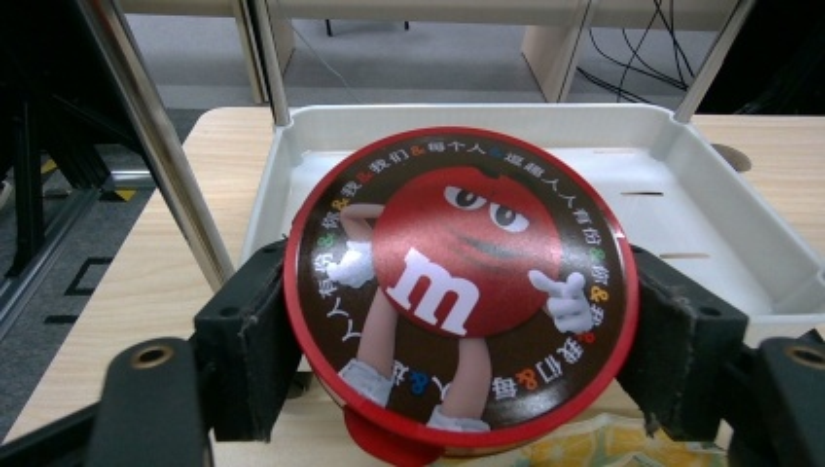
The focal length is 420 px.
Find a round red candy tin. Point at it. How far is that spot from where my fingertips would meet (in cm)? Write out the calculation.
Where the fingertips would meet: at (448, 261), depth ≈ 11.4 cm
Round red candy tin: at (462, 294), depth ≈ 7.6 cm
Ahead = object depth - fingertip depth = 7.6 - 11.4 = -3.8 cm
Right of the fingertips ≈ -0.1 cm
Down from the fingertips ≈ 0.3 cm
Straight-line distance = √(ahead² + right² + down²) = √((-3.8)² + (-0.1)² + 0.3²) = 3.8 cm
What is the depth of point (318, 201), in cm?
8.7
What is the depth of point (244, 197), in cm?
36.5
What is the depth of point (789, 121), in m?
0.49
